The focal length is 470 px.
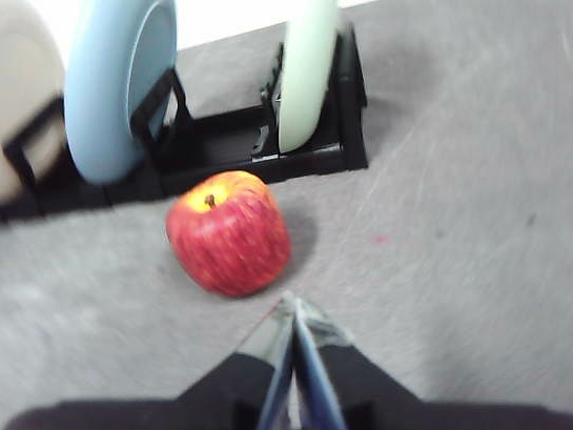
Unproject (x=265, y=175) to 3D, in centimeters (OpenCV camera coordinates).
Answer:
(-1.7, -3.3, 39.3)

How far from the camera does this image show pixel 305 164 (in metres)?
0.382

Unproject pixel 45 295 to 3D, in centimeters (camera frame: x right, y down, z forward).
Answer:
(-18.1, 6.1, 36.3)

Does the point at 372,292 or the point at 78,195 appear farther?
the point at 78,195

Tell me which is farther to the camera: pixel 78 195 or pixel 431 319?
pixel 78 195

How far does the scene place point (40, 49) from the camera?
18.23 inches

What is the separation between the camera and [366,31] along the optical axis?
0.604 metres

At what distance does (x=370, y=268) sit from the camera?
0.953 feet

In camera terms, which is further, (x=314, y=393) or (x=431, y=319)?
(x=431, y=319)

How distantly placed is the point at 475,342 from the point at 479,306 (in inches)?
0.89

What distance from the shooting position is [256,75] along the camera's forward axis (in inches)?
23.68

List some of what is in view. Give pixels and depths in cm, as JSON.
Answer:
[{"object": "dark red apple", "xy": [228, 231], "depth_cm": 26.6}, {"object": "black plate rack", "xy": [224, 140], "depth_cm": 47.2}, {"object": "blue plate", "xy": [120, 65], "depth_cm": 33.8}, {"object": "sage-green plate", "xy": [307, 57], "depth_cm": 30.5}]

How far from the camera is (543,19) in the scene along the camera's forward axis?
1.599 ft

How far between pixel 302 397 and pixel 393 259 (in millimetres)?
192

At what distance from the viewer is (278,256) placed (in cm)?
28.7

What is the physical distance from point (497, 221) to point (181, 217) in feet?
0.630

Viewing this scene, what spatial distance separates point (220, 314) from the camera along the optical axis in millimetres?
299

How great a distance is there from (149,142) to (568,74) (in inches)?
14.07
